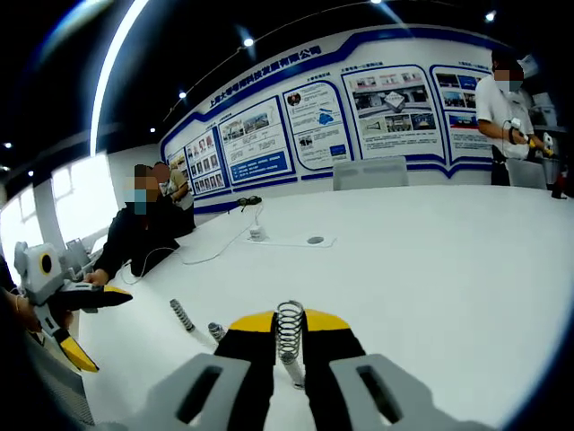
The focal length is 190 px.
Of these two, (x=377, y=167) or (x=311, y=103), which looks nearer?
(x=377, y=167)

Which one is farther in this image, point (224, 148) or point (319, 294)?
point (224, 148)

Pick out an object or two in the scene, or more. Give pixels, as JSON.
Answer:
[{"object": "spring", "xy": [289, 330]}]

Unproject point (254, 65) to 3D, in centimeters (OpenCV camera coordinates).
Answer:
(-50.7, -221.0, 193.9)

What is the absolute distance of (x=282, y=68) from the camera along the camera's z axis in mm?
1818

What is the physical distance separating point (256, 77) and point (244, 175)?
149.5cm

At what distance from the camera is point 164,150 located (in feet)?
12.065

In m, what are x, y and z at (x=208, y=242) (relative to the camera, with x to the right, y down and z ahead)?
(-0.285, 0.072, 0.614)

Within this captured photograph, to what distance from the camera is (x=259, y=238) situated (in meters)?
0.519

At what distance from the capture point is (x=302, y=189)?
2.380 meters

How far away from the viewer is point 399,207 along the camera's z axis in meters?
0.540

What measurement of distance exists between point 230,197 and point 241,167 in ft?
2.026

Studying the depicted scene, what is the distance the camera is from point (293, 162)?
228.8cm

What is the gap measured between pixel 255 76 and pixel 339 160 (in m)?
1.681

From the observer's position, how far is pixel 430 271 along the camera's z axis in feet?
0.768

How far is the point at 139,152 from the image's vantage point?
3354mm

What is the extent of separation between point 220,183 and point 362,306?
3.228 meters

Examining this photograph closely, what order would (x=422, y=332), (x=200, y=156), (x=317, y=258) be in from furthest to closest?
1. (x=200, y=156)
2. (x=317, y=258)
3. (x=422, y=332)
